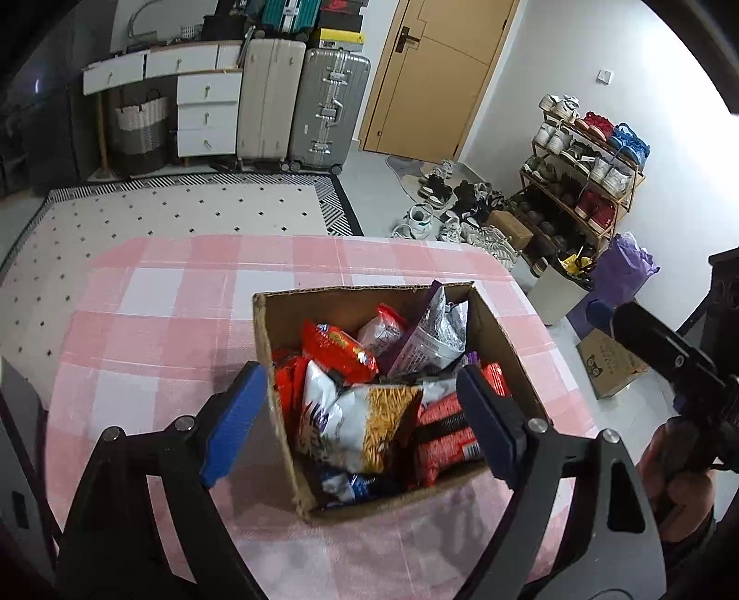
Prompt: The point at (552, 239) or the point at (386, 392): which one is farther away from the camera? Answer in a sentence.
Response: The point at (552, 239) lies farther out.

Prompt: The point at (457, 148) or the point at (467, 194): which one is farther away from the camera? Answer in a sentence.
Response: The point at (457, 148) lies farther out.

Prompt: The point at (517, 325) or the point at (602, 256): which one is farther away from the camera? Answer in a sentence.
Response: The point at (602, 256) lies farther out.

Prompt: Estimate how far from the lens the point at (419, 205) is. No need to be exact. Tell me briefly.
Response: Roughly 1.8 meters from the viewpoint.

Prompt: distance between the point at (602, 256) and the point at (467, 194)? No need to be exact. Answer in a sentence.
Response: My estimate is 1.2 meters.

